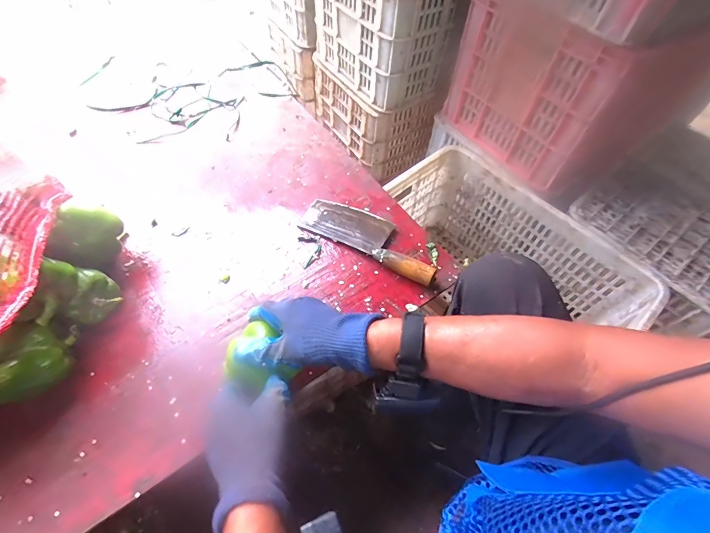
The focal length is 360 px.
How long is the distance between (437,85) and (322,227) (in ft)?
1.838

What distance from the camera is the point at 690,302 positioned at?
2.132 feet

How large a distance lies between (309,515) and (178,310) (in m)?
0.462

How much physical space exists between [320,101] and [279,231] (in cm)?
65.2

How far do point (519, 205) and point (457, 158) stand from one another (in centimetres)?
17.1

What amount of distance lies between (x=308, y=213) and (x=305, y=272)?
0.388 feet

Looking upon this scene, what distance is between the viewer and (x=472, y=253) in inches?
38.22

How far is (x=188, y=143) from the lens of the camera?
706 mm

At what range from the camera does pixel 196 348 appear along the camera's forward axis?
0.495m

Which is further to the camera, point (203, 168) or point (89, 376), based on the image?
point (203, 168)

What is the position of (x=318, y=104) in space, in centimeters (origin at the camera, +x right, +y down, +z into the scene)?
(-11.5, -50.4, 111.5)

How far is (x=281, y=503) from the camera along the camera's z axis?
0.297 metres

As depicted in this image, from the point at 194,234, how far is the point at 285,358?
0.326 m

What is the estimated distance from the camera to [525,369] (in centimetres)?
31.6

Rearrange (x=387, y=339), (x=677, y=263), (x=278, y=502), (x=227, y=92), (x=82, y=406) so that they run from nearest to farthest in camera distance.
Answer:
(x=278, y=502)
(x=387, y=339)
(x=82, y=406)
(x=677, y=263)
(x=227, y=92)

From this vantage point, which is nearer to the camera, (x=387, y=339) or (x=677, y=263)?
(x=387, y=339)

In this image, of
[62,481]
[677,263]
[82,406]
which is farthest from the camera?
[677,263]

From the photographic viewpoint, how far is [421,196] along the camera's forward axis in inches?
34.41

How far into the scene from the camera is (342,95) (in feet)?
3.155

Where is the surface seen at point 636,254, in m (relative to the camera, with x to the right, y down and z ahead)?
(0.536, -0.023, 0.681)

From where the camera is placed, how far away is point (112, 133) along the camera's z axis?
71.7cm

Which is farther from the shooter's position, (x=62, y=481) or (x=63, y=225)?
(x=63, y=225)

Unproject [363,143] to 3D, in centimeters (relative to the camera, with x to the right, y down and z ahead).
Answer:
(2.4, -33.1, 96.7)
